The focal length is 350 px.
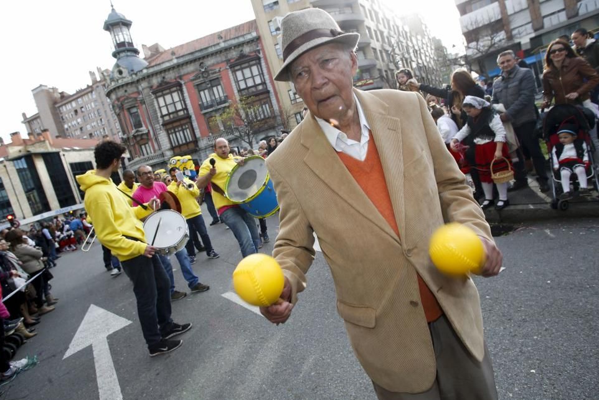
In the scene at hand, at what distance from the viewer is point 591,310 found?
283cm

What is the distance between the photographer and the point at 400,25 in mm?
66909

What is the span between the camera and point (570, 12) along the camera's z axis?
27.7 m

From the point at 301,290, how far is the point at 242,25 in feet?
167

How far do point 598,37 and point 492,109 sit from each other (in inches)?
546

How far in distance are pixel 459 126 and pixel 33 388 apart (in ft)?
24.6

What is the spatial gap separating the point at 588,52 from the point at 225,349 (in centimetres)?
767

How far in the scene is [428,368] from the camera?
152cm

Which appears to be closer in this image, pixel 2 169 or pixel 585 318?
pixel 585 318

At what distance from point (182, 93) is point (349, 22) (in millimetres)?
21891

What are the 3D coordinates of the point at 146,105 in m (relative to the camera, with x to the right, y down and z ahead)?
(-18.96, -11.65, 43.17)

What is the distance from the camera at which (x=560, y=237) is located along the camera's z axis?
4208 millimetres

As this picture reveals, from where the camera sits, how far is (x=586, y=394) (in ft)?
7.07

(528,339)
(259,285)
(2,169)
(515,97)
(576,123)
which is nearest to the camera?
(259,285)

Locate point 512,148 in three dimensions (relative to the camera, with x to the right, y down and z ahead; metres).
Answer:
(3.39, -0.82, 5.63)

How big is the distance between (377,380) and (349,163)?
3.35ft

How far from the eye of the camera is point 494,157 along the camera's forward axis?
541cm

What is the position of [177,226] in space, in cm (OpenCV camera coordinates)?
(-174, 38, 503)

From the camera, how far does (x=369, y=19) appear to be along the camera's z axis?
47.1 m

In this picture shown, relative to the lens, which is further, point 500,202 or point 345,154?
point 500,202

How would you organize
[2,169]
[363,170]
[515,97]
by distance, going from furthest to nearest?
[2,169]
[515,97]
[363,170]

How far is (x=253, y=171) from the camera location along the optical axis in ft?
18.3

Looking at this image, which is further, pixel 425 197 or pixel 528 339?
pixel 528 339
